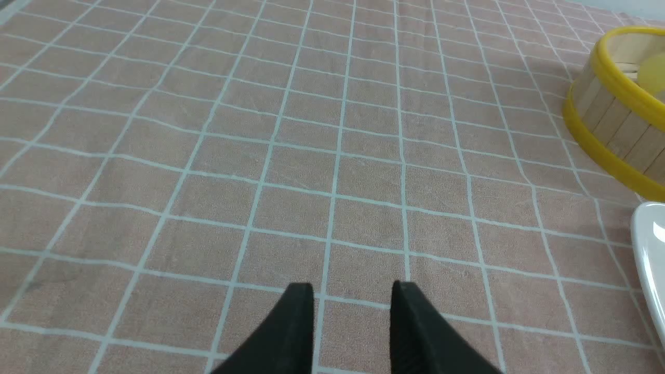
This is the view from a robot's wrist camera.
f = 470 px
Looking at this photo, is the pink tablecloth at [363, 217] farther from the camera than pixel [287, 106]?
no
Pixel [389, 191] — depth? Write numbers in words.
thirty-two centimetres
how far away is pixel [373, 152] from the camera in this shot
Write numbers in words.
thirty-five centimetres
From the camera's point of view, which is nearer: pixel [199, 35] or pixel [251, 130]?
pixel [251, 130]
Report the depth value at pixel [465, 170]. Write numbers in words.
thirty-five centimetres
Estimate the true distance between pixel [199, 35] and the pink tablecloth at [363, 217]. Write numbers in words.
twenty-four centimetres
